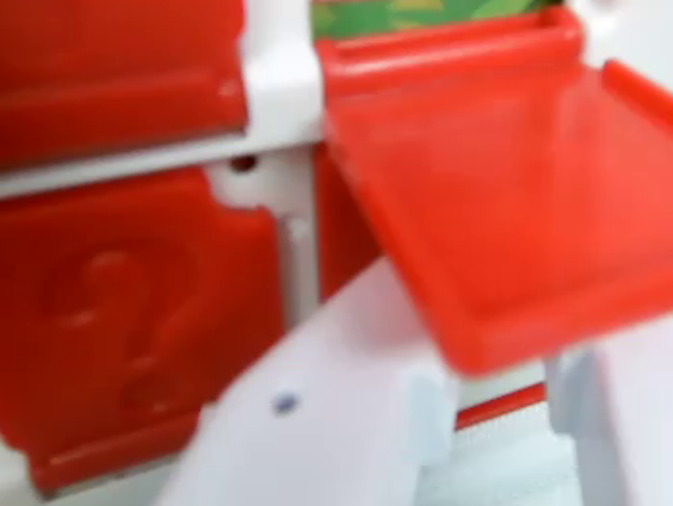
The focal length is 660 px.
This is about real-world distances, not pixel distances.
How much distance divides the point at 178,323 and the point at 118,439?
16 mm

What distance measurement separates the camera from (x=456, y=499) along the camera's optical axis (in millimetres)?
108

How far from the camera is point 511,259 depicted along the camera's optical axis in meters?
0.037

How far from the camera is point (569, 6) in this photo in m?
0.060

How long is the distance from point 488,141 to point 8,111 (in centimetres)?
3.5

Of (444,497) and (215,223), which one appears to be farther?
(444,497)

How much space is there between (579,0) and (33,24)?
0.046 m

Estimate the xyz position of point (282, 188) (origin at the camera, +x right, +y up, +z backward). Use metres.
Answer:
(-0.005, 0.006, -0.065)

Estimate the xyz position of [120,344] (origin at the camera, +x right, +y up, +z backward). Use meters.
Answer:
(-0.020, -0.008, -0.070)

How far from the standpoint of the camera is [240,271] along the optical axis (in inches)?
2.69

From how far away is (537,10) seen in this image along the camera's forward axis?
62mm

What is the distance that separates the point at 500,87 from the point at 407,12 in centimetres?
1.2

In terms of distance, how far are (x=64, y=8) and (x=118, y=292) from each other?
0.090 ft

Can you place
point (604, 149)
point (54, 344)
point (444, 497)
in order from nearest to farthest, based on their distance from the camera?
1. point (604, 149)
2. point (54, 344)
3. point (444, 497)

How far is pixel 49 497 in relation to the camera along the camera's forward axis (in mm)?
81

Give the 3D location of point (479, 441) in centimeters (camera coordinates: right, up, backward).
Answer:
(2.2, -2.8, -10.5)

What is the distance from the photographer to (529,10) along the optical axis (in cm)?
6.3

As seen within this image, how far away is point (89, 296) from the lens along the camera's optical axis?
0.065 meters

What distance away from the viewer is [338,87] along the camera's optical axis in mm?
56

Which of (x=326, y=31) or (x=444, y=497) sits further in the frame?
(x=444, y=497)

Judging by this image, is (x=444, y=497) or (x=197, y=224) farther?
(x=444, y=497)

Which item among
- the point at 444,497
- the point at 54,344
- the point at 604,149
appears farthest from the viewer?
the point at 444,497
